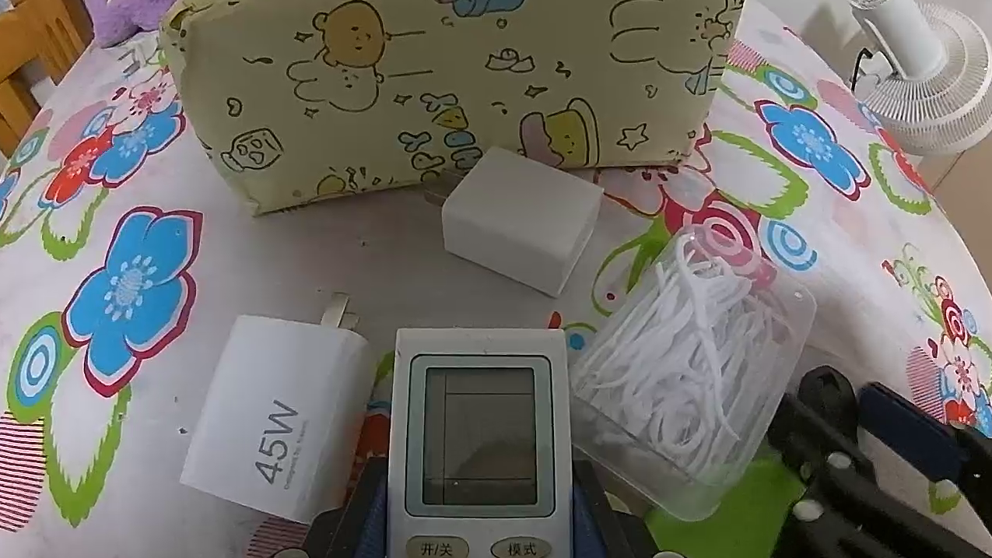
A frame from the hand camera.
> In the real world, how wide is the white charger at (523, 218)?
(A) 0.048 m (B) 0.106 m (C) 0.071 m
A
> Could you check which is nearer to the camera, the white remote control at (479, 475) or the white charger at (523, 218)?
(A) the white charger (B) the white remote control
B
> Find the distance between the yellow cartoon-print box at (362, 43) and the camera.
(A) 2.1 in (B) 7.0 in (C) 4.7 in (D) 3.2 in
C
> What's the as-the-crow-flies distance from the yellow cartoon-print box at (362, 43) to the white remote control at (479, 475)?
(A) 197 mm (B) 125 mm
B
